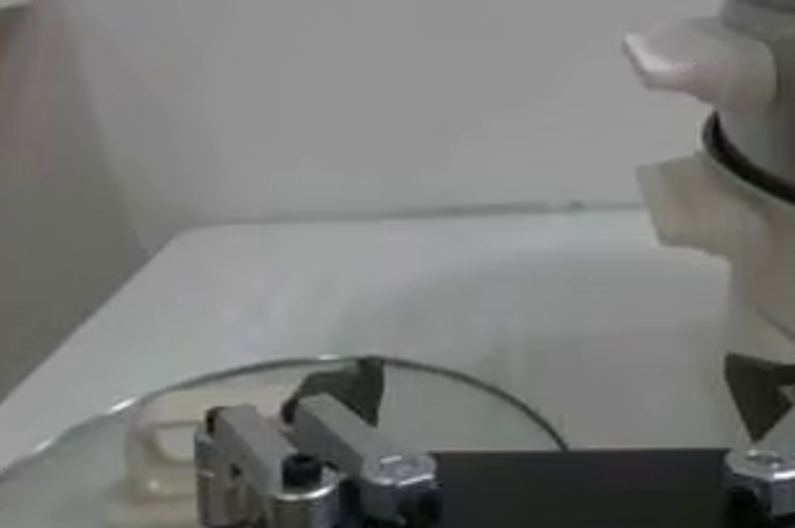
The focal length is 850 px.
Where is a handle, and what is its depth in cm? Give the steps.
Position in the image: (697, 58)
Edge pixels: (633, 63), (772, 63)
Size in the image = 772 - 633 = 139 px
Physical size ≈ 4.8 cm
Depth = focal length · physical size / size in the image = 850 · 4.8 / 139 = 29.4 cm
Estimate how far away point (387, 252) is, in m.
0.642
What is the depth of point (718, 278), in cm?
56.9
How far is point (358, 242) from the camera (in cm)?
66.2
